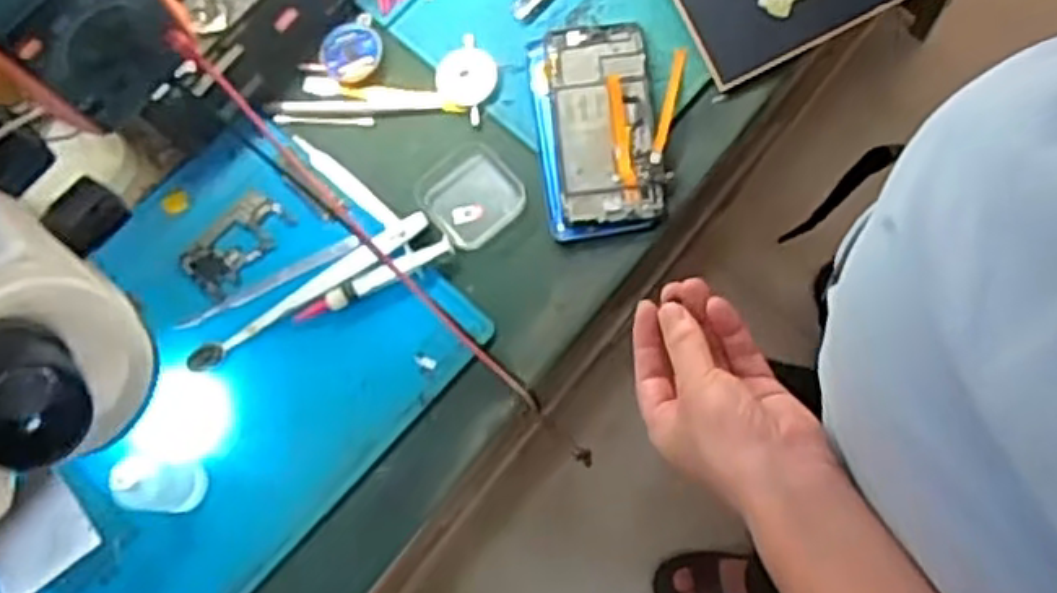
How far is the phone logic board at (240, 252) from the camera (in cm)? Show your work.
Opposite edges: (195, 287), (281, 204)
Real size ≈ 8.4 cm
Size in pixels = sqrt((281 - 195)^2 + (287 - 204)^2) = 120 px
Focal length ≈ 1010 px
Distance from the camera = focal length * real size / size in pixels = 1010 * 8.4 / 120 = 70.7 cm
